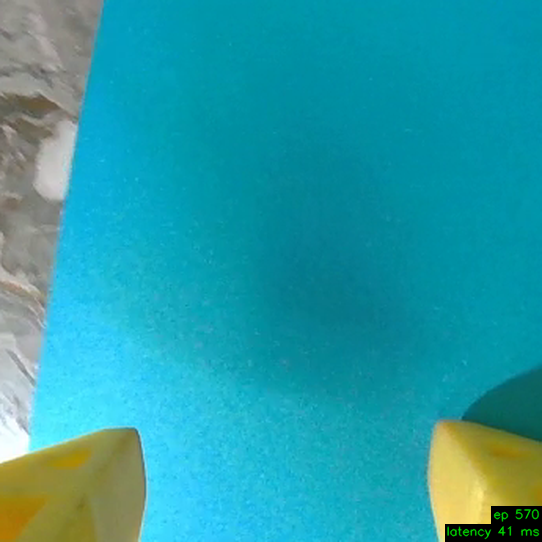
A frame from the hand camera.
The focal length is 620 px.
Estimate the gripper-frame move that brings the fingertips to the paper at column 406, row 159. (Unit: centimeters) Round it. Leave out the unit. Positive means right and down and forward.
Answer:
(2, -4, 1)
